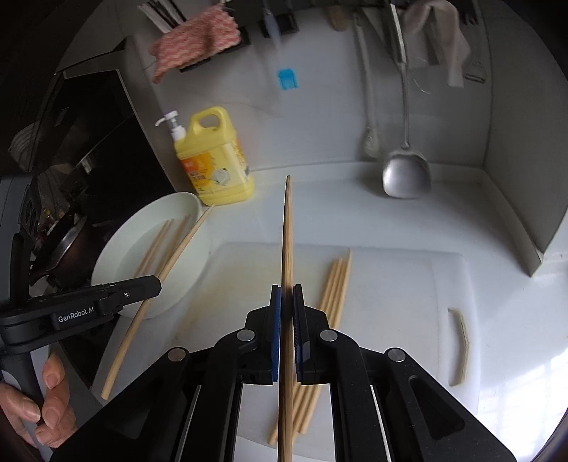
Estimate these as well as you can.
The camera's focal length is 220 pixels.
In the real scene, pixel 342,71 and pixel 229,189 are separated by 33.7 centimeters, point to point.
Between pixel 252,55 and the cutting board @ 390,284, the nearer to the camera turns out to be the cutting board @ 390,284.
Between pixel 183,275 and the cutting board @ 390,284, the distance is 29.1 centimeters.
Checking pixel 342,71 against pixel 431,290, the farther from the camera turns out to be pixel 342,71.
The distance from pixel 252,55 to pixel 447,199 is 47.1 centimeters.
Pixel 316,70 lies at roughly 30.8 centimeters from the camera.
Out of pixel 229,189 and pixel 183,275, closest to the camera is pixel 183,275.
